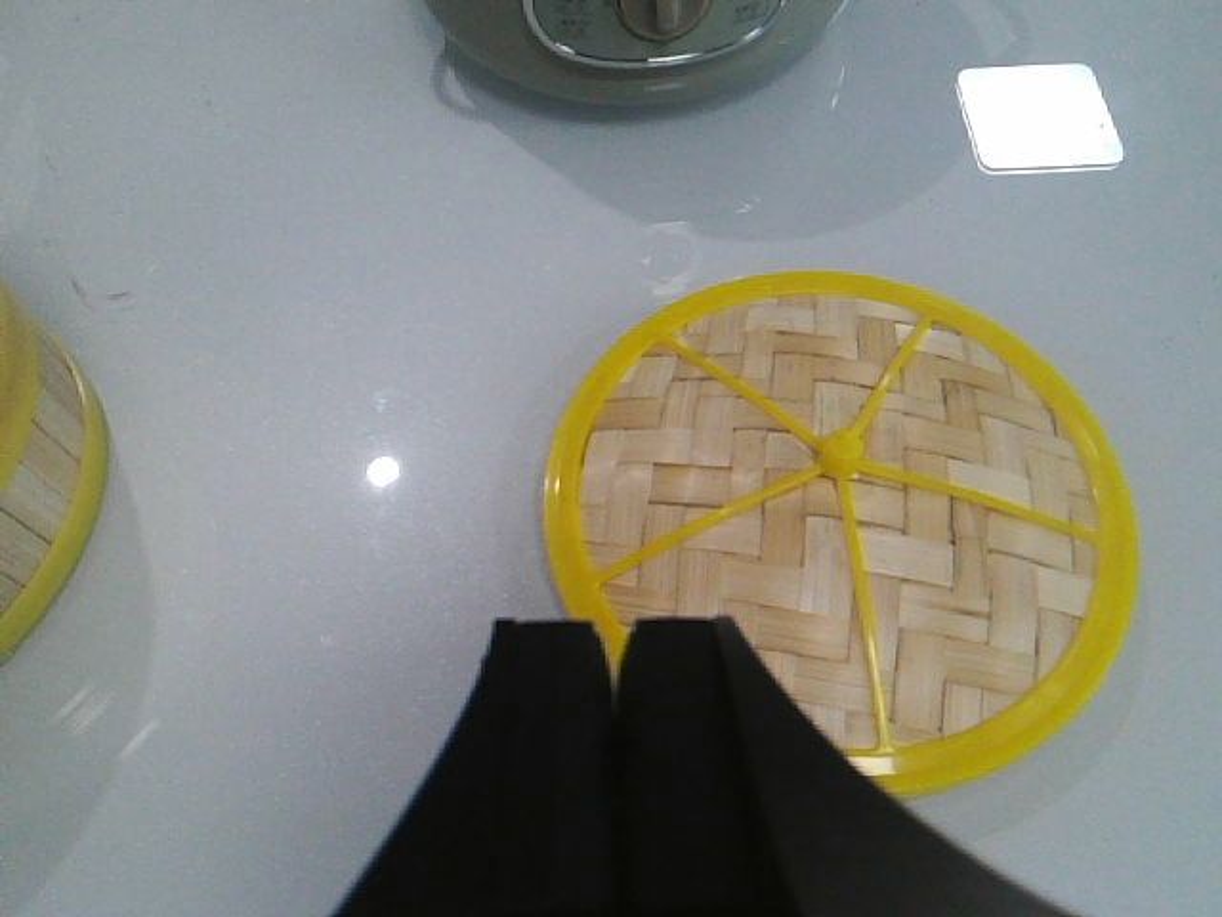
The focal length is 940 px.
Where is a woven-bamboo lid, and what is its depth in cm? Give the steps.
Location: (825, 459)
Endpoints: (583, 386), (1120, 639)
Size in the image = sqrt((1120 - 583)^2 + (639 - 386)^2) = 594 px
True size: about 21.6 cm
Distance = focal length * true size / size in the image = 940 * 21.6 / 594 = 34.2 cm
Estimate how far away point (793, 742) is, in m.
0.090
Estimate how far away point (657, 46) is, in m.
0.432
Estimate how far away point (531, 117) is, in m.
0.502
